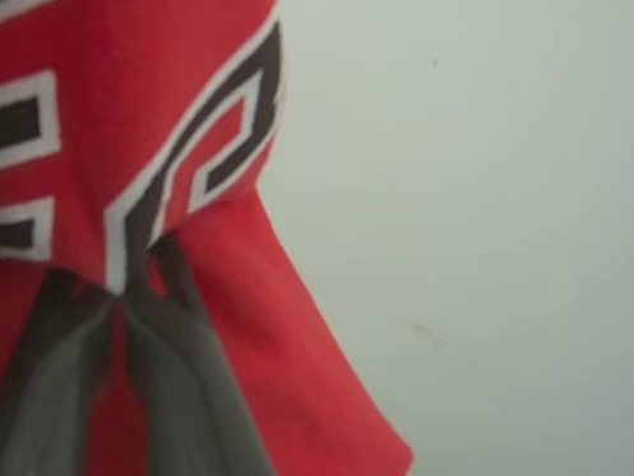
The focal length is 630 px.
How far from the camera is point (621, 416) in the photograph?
0.495 m

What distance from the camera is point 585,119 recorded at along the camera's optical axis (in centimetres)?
43.4

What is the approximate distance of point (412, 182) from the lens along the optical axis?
0.512 m

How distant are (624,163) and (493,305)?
139 mm

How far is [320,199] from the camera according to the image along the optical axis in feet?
1.855

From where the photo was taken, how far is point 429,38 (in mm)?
462

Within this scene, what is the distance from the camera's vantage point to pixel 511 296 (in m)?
0.505

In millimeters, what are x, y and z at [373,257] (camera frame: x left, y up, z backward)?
(-44, -16, -557)

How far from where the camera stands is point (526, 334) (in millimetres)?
511

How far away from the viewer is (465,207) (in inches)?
19.57

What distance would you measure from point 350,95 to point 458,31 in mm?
97

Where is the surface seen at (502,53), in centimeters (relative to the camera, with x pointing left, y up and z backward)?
(-12.1, 12.2, -44.3)

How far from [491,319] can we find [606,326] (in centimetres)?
7.4

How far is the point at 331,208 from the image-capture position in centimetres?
56.2

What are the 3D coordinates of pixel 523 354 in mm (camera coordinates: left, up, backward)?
(-144, -83, -518)
